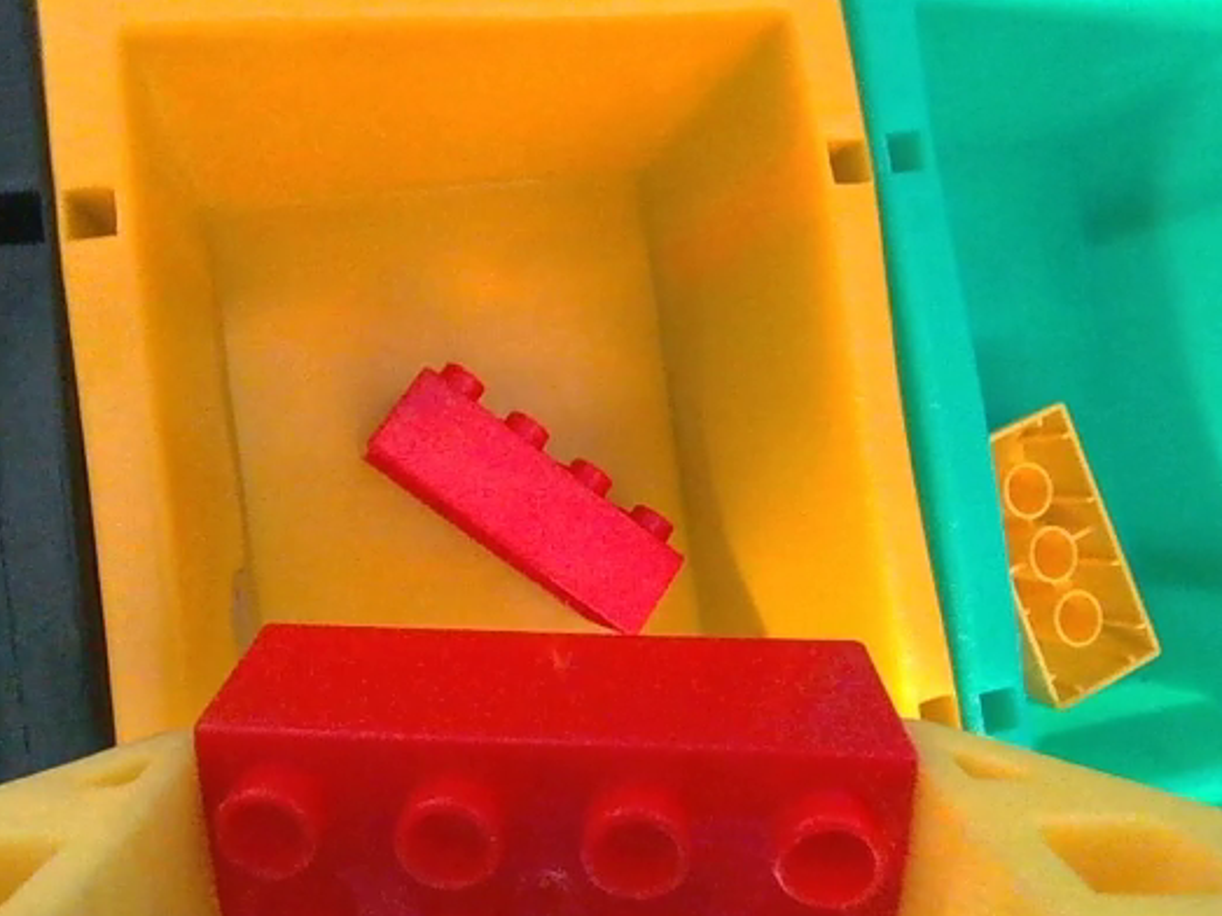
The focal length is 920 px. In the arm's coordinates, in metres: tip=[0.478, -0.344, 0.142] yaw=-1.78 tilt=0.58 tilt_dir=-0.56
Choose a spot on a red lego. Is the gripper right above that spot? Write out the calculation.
Red lego: at (557, 783)
Spot straight below the gripper: (543, 778)
Gap right in the picture ≈ -0.003 m
Gap up in the picture ≈ 0.003 m
Picture right, in the arm's axes = (cos(yaw), sin(yaw)) = (cos(-1.78), sin(-1.78)) = (-0.208, -0.978)
Picture up, in the arm's axes = (-sin(yaw), cos(yaw)) = (0.978, -0.208)
Move = gap right × picture right + gap up × picture up = -0.003 × (-0.208, -0.978) + 0.003 × (0.978, -0.208) = (0.004, 0.002) m
New position = tip + move = (0.478, -0.344) + (0.004, 0.002) = (0.482, -0.342) m
Length of the move = √(0.004² + 0.002²) = 0.004 m
Lined up (within 0.02 m)? 0.004 < 0.02, so yes
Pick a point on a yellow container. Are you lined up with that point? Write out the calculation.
Yellow container: at (426, 1)
Spot straight below the gripper: (543, 778)
Gap right in the picture ≈ -0.009 m
Gap up in the picture ≈ 0.101 m
Picture right, in the arm's axes = (cos(yaw), sin(yaw)) = (cos(-1.78), sin(-1.78)) = (-0.208, -0.978)
Picture up, in the arm's axes = (-sin(yaw), cos(yaw)) = (0.978, -0.208)
Move = gap right × picture right + gap up × picture up = -0.009 × (-0.208, -0.978) + 0.101 × (0.978, -0.208) = (0.101, -0.012) m
New position = tip + move = (0.478, -0.344) + (0.101, -0.012) = (0.579, -0.356) m
Length of the move = √(0.101² + (-0.012)²) = 0.102 m
Lined up (within 0.02 m)? 0.102 ≥ 0.02, so no
